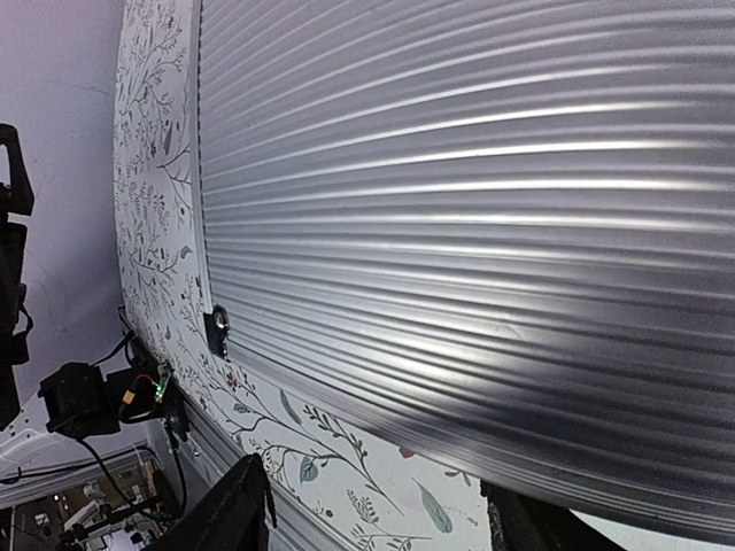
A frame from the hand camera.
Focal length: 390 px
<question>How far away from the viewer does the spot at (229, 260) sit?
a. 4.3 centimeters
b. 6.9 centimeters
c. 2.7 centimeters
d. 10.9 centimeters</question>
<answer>d</answer>
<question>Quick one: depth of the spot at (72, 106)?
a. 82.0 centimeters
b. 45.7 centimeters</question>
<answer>b</answer>
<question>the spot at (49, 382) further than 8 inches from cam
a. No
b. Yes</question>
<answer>b</answer>
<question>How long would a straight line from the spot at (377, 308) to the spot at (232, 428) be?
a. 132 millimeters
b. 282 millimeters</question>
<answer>b</answer>
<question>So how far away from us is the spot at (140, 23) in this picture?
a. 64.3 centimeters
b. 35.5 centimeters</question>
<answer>b</answer>
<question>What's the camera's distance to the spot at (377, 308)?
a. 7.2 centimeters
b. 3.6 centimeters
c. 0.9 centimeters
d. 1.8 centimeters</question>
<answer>a</answer>
